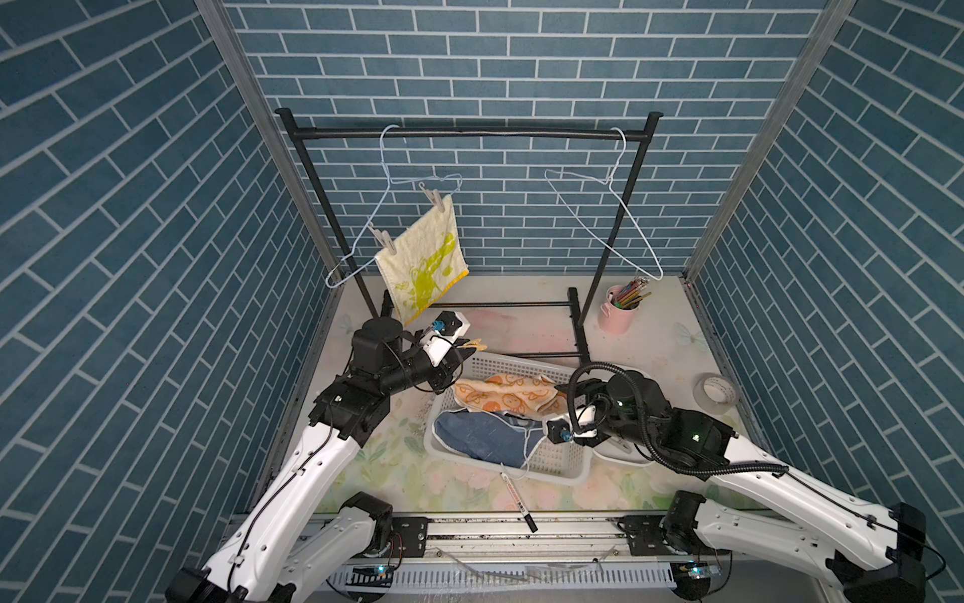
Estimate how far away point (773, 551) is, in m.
0.537
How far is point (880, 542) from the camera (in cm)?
41.2
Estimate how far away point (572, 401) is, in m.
0.526
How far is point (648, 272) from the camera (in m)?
0.744
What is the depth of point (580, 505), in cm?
79.8
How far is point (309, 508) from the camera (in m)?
0.444
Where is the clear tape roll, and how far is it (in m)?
(718, 394), 0.965 m
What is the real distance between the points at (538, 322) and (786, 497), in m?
0.735
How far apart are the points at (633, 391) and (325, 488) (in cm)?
41.3
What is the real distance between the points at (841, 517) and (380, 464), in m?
0.801
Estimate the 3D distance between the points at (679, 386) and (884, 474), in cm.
39.9
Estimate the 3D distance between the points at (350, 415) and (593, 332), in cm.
78.4
